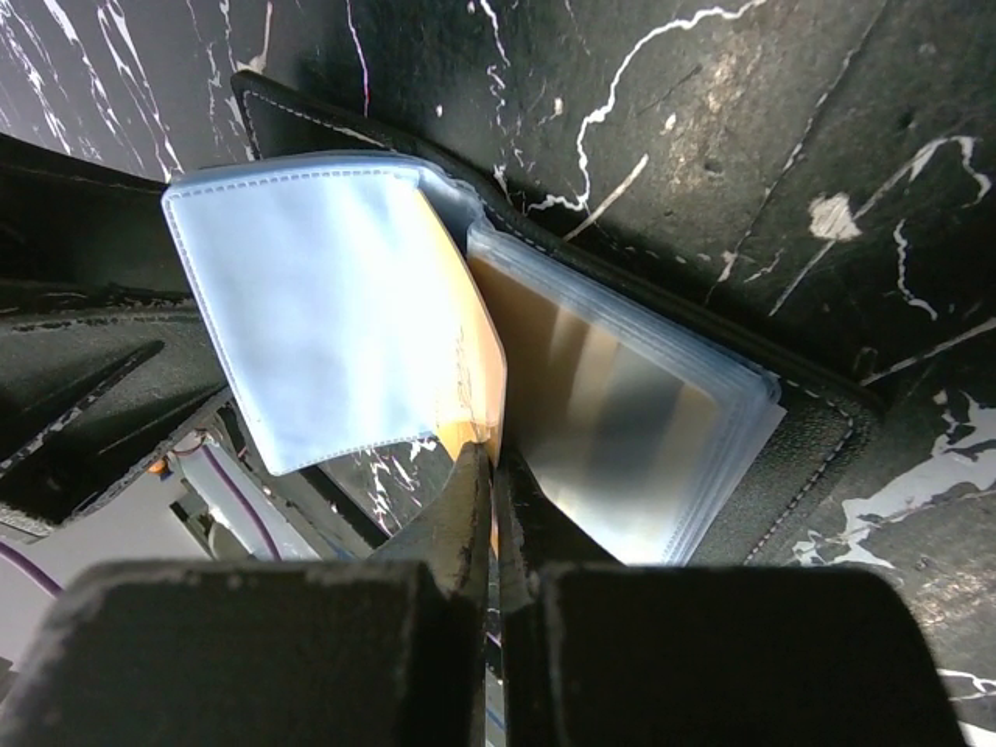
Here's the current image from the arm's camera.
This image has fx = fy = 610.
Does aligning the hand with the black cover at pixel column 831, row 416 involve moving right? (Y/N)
Y.
